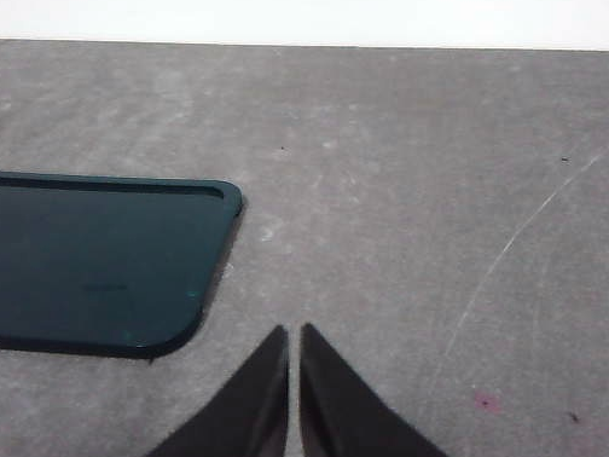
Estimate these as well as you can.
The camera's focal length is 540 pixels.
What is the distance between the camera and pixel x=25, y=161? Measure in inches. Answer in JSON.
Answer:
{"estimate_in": 17.5}
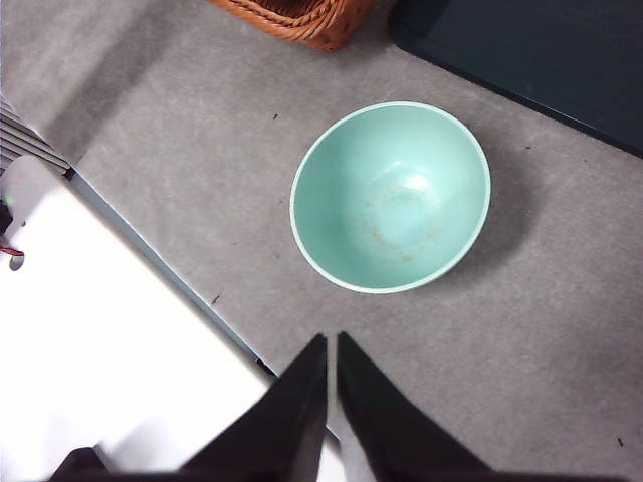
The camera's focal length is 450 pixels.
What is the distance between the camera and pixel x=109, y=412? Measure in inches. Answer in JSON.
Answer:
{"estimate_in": 13.8}
